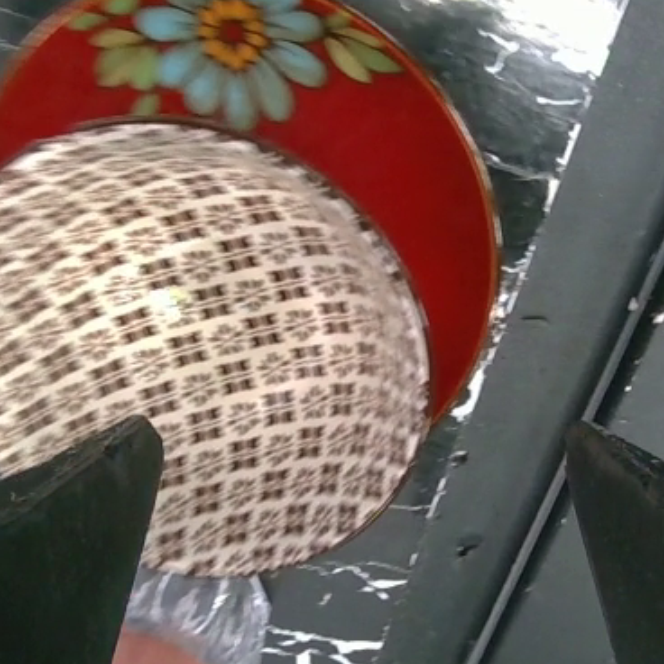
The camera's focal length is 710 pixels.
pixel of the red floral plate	336,103
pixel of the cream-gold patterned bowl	174,365
